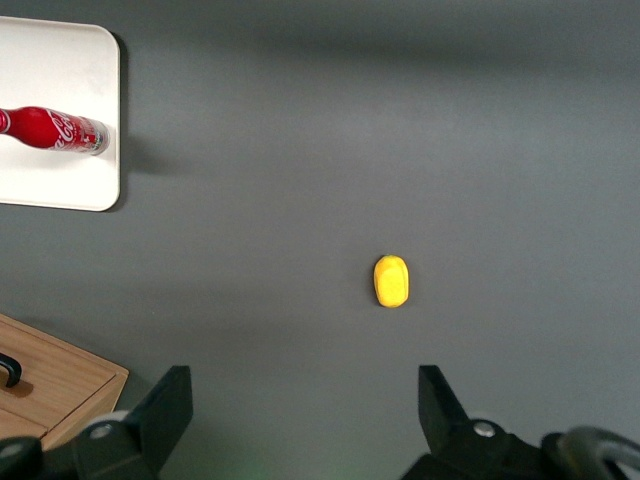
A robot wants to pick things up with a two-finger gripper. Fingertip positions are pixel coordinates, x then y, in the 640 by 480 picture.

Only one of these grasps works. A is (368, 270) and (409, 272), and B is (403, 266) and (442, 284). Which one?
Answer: A

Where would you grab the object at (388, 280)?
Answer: [[366, 279], [411, 278]]

